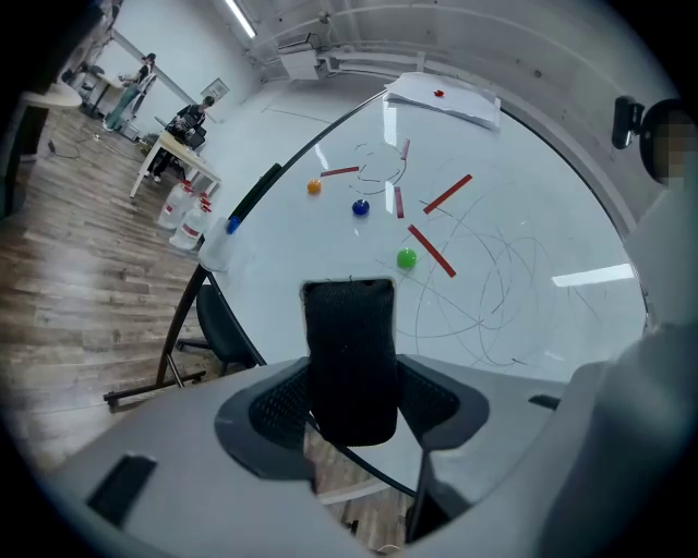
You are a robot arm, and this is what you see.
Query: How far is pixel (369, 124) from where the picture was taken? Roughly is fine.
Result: 12 inches
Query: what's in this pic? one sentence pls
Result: A robot gripper holds a black block over a whiteboard with pen marks, red strips and small colored round pieces, with people and desks in the background.
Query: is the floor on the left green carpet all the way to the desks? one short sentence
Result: It's not green carpet, the floor there is brown wood-look planks.
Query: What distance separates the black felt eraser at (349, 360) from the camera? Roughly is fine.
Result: 4 inches
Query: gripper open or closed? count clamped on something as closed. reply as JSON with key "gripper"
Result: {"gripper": "closed"}
